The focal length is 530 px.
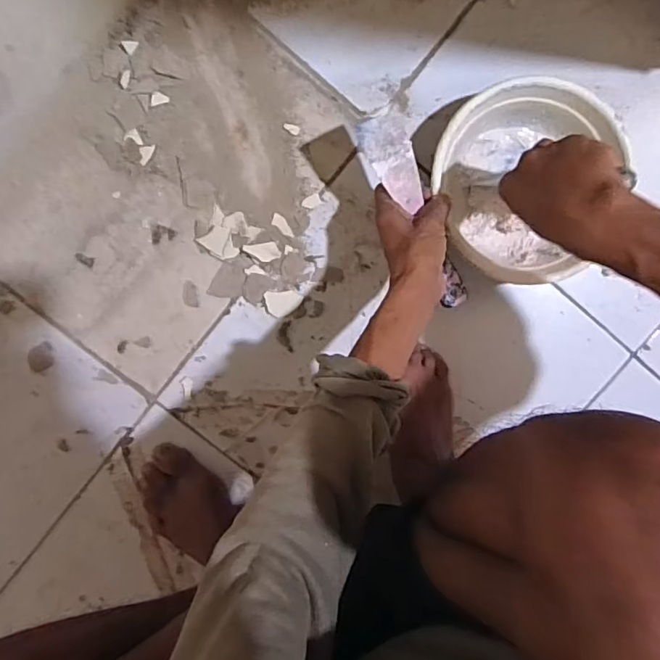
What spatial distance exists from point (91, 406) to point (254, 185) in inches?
12.53

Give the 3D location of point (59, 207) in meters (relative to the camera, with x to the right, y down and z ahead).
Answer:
(-0.298, -0.135, 0.579)

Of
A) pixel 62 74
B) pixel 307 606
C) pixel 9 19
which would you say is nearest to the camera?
pixel 307 606

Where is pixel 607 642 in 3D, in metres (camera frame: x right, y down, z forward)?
(0.093, 0.105, 0.176)

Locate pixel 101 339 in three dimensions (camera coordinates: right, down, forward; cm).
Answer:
(-26.0, 1.1, 59.8)

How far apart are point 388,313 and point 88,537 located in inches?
18.93

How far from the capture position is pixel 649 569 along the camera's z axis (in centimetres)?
17.6

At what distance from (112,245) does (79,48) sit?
19.6 cm

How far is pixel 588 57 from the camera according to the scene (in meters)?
0.579

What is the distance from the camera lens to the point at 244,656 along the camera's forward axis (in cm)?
28.0

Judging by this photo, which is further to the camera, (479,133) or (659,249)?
(479,133)

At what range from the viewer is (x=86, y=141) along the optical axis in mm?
569

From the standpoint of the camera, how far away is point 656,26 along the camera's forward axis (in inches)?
22.41

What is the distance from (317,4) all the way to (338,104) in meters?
0.104

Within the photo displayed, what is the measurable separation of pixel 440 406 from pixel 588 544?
0.400m

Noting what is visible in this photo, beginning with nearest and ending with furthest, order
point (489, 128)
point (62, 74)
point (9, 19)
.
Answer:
1. point (9, 19)
2. point (62, 74)
3. point (489, 128)

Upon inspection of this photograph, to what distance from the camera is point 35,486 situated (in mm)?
640

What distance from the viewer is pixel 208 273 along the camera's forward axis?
58.9 centimetres

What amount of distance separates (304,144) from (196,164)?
0.396 ft

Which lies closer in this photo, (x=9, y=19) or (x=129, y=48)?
(x=9, y=19)

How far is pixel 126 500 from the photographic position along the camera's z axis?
2.064 feet

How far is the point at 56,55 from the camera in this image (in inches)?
19.66

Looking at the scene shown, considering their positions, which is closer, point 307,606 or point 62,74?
point 307,606
